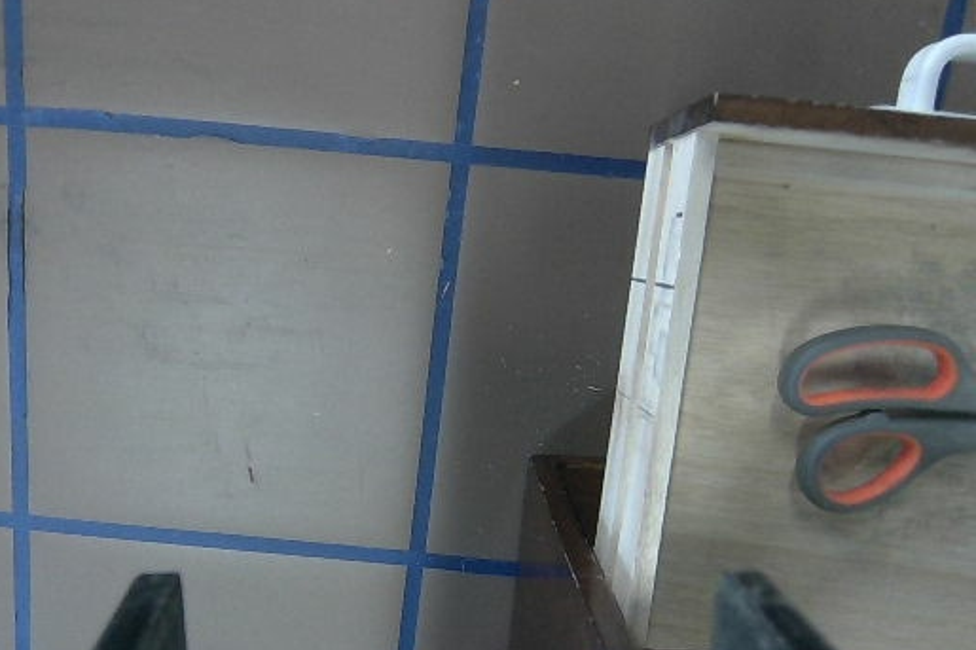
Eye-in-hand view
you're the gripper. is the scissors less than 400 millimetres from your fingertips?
yes
